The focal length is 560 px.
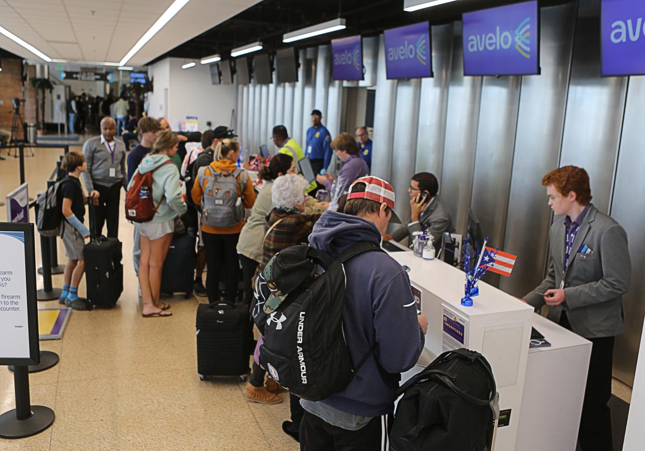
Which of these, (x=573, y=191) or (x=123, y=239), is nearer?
(x=573, y=191)

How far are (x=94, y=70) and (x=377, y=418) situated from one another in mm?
30118

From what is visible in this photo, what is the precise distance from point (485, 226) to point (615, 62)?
9.00ft

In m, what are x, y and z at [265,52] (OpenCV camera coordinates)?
(-1.57, -4.72, 15.41)

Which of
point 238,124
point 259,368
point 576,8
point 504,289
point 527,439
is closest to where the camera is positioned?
point 527,439

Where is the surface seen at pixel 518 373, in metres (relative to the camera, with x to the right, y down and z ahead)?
(0.96, 0.72, 2.76)

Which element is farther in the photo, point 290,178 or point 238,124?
point 238,124

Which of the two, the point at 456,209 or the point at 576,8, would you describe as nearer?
the point at 576,8

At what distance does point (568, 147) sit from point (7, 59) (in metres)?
23.8

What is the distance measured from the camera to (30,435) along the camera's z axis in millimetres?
3508

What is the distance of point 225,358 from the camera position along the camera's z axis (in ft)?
13.9

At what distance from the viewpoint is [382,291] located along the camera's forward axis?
2115mm

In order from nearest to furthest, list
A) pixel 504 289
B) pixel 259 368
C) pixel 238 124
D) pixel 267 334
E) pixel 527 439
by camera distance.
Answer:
pixel 267 334, pixel 527 439, pixel 259 368, pixel 504 289, pixel 238 124

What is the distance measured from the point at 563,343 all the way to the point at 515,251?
333 cm

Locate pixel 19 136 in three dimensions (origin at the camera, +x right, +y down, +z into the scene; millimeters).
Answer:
(-12404, -3631, 23125)

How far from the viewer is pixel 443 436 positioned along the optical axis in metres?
2.03

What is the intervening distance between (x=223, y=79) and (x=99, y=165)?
36.6ft

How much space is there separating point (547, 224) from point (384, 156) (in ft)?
12.1

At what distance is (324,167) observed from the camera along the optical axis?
35.6 ft

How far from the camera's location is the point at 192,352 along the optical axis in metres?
4.82

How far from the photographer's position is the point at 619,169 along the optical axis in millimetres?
4957

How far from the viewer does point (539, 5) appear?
5.65 meters

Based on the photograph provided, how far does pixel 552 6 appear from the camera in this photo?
18.6ft
